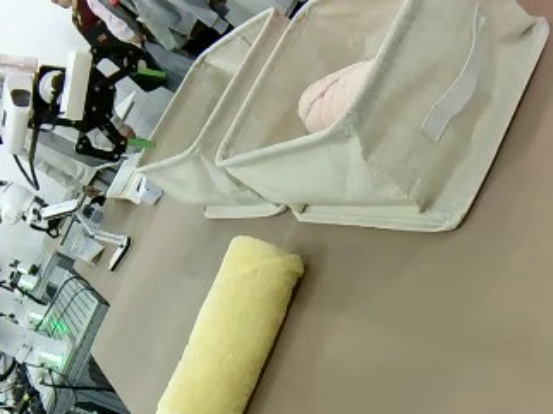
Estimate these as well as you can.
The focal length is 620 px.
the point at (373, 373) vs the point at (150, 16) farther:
point at (150, 16)
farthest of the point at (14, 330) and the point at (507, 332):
point at (14, 330)
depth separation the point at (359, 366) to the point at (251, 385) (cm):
9.9
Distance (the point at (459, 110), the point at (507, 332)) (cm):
17.4
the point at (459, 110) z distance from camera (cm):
45.6
